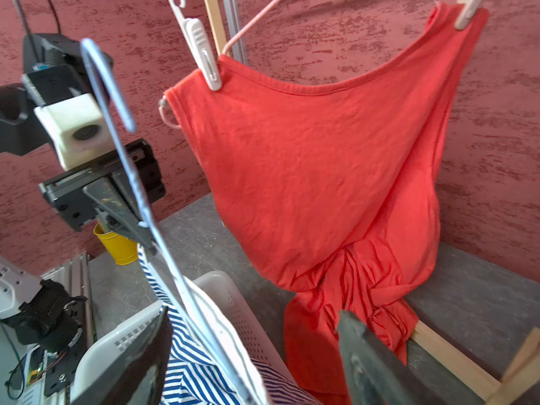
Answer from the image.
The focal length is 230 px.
range to the beige clothespin located at <464, 14> from gripper tips = 15.2 in.
forward end effector travel left to the white plastic clothespin located at <204, 52> = 7.2 in.
the white plastic clothespin located at <204, 52> vert. offset from the gripper axis, wrist cam = Up: 4.2 in.
left/right shift for the white plastic clothespin located at <204, 52> = Left: 1.8 in.
